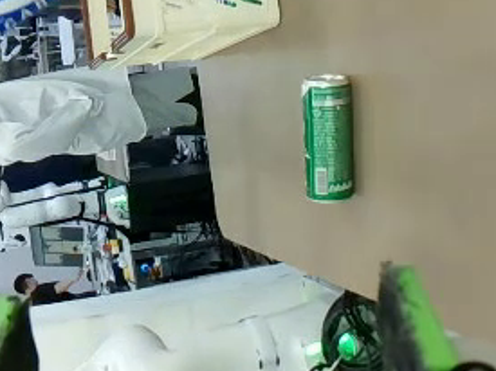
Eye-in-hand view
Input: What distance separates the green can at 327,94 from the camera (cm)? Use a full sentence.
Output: The green can at 327,94 appears at a camera distance of 66.3 cm.
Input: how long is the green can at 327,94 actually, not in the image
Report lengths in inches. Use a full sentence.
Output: Physically, the green can at 327,94 is about 5.1 in in length.
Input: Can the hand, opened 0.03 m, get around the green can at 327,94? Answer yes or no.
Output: no
